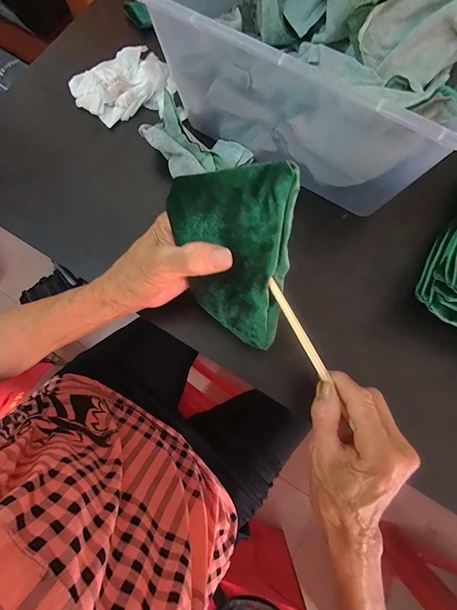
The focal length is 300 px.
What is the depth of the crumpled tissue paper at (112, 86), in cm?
36.6
